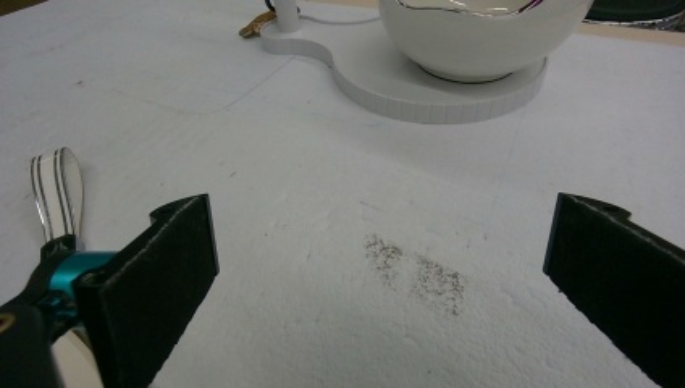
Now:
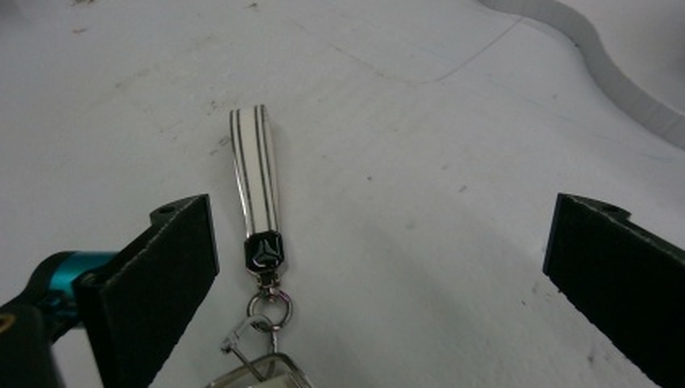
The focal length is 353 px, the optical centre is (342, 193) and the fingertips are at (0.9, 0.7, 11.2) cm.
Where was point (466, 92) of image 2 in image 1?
[245, 112]
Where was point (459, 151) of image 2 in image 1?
[234, 150]
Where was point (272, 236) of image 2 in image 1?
[66, 238]
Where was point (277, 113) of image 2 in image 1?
[90, 156]
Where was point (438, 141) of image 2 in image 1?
[219, 148]
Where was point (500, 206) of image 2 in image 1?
[258, 179]
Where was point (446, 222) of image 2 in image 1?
[217, 198]
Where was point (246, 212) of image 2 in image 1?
[45, 227]
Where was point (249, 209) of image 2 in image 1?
[48, 225]
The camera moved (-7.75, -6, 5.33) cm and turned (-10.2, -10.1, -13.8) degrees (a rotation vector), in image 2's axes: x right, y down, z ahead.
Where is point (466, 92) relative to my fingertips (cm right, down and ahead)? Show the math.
Same point in image 1: (245, 112)
Lens distortion: small
Without the rotation = (245, 112) rotated by (10.2, 10.1, 13.8) degrees = (335, 31)
Disparity in x = 335 - 466 = -131 px
Pixels from centre = 335 - 342 = -7 px
Depth = (focal length * move right - pixels from centre * move ahead) / disparity = (353 * (-7.75) - (-7) * 5.33) / (-131) = (-2735.75 - (-37.31)) / (-131) = -2698.44 / (-131) = 20.6 cm
Right of the camera = (x - centre x) * depth / focal length = (466 - 342) * 20.6 / 353 = 7.2 cm
Down from the camera = (y - centre y) * depth / focal length = (92 - 193) * 20.6 / 353 = -5.9 cm
Offset = (right, down, depth) - fingertips = (7.2, -5.9, 20.6) - (0.9, 0.7, 11.2) = (6.3, -6.6, 9.4) cm
Is that point where the fingertips would close? no
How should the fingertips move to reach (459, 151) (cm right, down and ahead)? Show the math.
Same point in image 1: (234, 150)
Lens distortion: small
Without the rotation = (234, 150) rotated by (10.2, 10.1, 13.8) degrees = (316, 70)
Disparity in x = 316 - 459 = -143 px
Pixels from centre = 316 - 342 = -26 px
Depth = (focal length * move right - pixels from centre * move ahead) / disparity = (353 * (-7.75) - (-26) * 5.33) / (-143) = (-2735.75 - (-138.58)) / (-143) = -2597.17 / (-143) = 18.2 cm
Right of the camera = (x - centre x) * depth / focal length = (459 - 342) * 18.2 / 353 = 6.0 cm
Down from the camera = (y - centre y) * depth / focal length = (151 - 193) * 18.2 / 353 = -2.2 cm
Offset = (right, down, depth) - fingertips = (6.0, -2.2, 18.2) - (0.9, 0.7, 11.2) = (5.1, -2.9, 7.0) cm
Is that point where the fingertips would close? no
